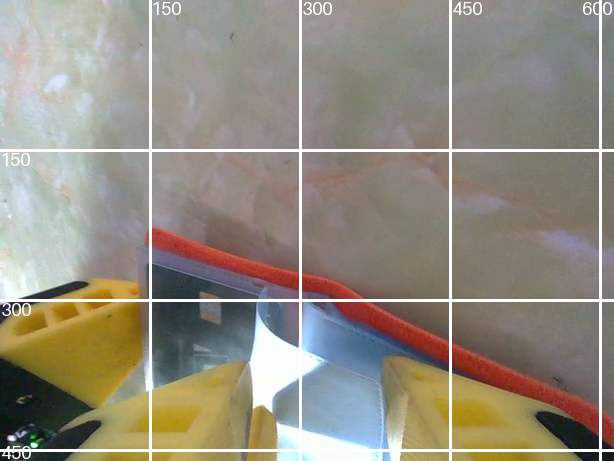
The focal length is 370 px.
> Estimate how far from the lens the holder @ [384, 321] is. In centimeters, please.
Roughly 10.2 centimeters
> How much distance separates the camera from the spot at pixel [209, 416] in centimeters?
Roughly 6.6 centimeters
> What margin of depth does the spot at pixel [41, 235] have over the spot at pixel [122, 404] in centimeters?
Roughly 18.3 centimeters
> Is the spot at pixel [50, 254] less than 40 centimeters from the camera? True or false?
True
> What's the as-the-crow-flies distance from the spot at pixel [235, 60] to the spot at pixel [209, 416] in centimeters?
Roughly 10.1 centimeters
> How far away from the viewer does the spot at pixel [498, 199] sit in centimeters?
Roughly 8.2 centimeters
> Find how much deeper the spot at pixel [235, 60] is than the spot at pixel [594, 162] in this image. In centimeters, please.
Roughly 4.7 centimeters
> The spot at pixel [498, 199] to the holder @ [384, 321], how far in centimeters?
Roughly 4.3 centimeters
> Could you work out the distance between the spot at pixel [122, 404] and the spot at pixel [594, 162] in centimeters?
Roughly 10.1 centimeters
